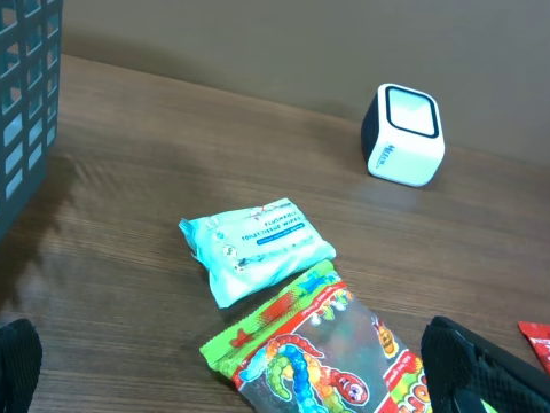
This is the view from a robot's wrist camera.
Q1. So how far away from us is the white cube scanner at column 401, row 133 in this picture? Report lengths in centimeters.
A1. 46 cm

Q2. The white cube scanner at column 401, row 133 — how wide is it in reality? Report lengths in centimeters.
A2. 12 cm

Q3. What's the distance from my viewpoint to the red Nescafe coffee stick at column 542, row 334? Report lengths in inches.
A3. 13 in

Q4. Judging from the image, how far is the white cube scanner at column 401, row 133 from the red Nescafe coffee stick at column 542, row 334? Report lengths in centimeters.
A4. 25 cm

